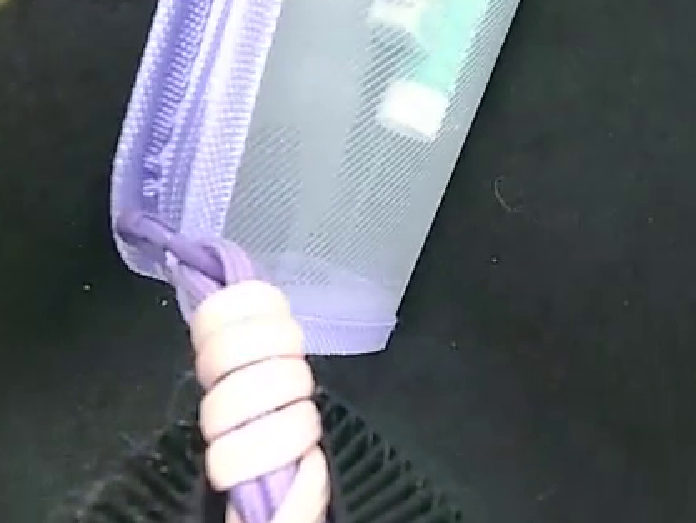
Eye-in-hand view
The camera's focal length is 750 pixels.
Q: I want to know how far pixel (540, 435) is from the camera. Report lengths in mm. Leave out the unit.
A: 263
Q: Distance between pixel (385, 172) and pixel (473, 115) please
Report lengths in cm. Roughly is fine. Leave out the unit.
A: 4
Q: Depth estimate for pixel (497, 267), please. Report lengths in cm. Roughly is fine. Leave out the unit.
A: 26
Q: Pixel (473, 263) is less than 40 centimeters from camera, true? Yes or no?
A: Yes.
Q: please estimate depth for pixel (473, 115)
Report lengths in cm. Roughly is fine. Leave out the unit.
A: 24
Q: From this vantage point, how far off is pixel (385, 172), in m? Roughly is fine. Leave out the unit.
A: 0.22
